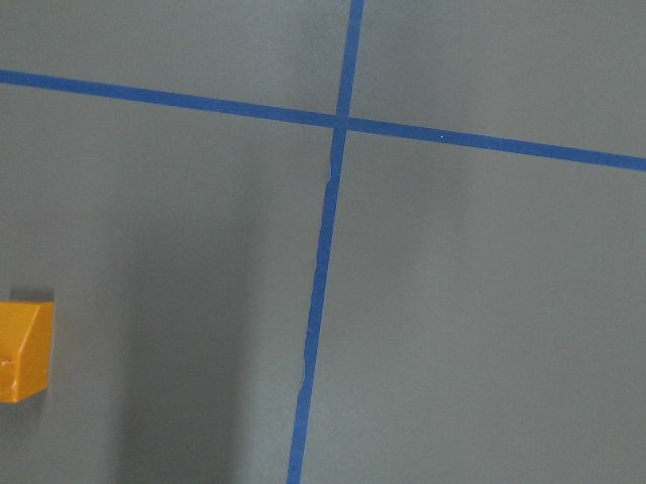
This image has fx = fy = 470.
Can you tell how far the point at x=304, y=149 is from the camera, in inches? 14.0 in
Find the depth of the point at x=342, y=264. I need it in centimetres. 35.3 cm
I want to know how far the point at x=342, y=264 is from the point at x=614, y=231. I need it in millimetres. 213 mm
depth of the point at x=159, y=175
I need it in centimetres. 34.9 cm
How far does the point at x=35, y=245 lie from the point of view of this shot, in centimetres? 34.4 cm
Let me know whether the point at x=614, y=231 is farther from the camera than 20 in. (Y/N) N
